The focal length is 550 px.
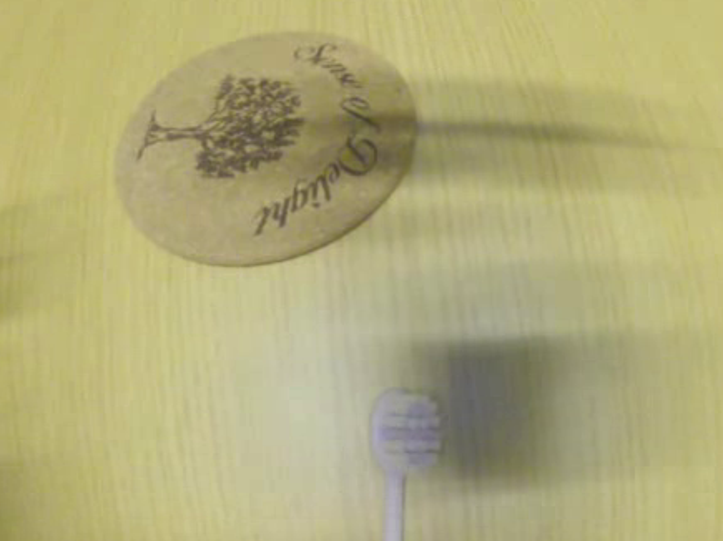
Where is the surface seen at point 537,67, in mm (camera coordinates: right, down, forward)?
(51, -76, 155)

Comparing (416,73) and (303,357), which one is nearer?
(303,357)

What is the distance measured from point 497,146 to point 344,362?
78mm

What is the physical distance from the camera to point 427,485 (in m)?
0.12

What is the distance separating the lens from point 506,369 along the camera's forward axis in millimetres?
128

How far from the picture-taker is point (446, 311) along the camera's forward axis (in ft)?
0.44

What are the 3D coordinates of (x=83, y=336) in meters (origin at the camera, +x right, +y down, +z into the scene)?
(-0.077, 0.015, 0.140)

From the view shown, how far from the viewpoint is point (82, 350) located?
0.14 metres

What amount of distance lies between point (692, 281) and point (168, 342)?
141 mm

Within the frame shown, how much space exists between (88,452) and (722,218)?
0.19m

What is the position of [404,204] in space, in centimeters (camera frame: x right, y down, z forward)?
(1.1, -2.0, 14.3)

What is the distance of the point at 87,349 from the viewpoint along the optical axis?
0.455 feet

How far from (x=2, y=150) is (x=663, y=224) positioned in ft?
0.70

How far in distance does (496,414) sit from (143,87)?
157 mm

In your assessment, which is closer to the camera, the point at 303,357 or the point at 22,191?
the point at 303,357

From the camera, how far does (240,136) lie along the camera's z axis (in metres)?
0.15

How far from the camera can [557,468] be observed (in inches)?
4.71

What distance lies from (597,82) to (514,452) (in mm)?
129

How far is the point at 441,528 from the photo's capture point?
117 millimetres

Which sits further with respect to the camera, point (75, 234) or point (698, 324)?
point (75, 234)

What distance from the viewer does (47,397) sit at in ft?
0.45
